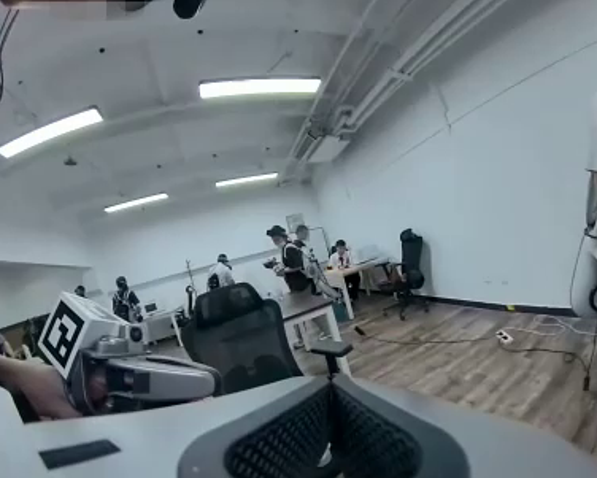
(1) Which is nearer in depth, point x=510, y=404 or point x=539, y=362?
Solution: Should be point x=510, y=404.
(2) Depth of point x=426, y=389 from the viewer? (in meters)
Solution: Looks like 1.29 meters.
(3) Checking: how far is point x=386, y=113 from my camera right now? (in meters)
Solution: That's 3.01 meters.
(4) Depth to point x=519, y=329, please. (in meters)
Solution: Roughly 1.43 meters.
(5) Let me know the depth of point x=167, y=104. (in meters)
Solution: 2.80 meters, roughly.
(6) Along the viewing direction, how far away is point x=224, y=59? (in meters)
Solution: 2.36 meters.
